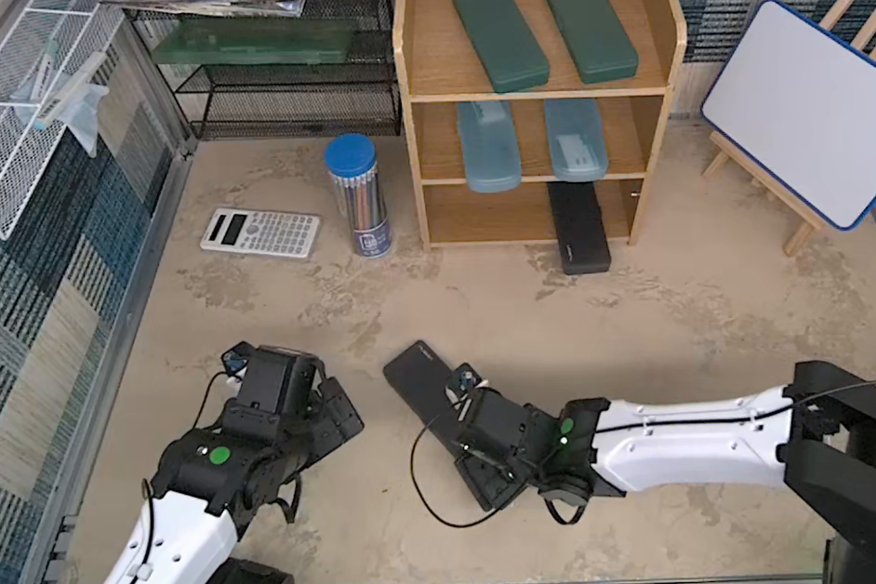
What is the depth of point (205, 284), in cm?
104.3
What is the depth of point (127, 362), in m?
0.969
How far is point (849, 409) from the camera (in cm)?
48.4
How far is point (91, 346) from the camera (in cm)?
99.6
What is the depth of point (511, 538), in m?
0.816
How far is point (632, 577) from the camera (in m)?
0.793
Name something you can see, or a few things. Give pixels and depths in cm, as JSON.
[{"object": "blue-lid pencil canister", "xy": [351, 160], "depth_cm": 93.3}, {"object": "white calculator", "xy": [226, 231], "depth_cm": 108.5}, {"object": "white board blue frame", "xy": [852, 128], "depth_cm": 89.2}, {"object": "green cutting mat", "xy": [206, 41], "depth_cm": 100.2}, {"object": "black wire rack", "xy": [258, 99], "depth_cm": 121.1}]
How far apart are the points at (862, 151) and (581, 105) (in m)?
0.367
